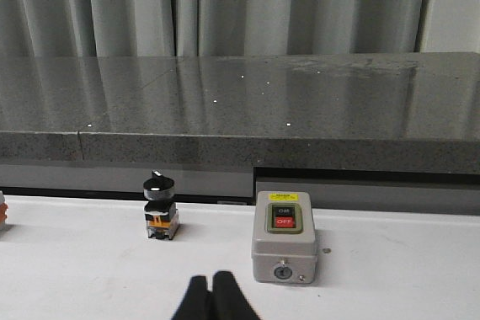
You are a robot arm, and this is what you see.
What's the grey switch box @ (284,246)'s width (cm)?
5.6 centimeters
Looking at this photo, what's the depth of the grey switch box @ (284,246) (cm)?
37.3 centimeters
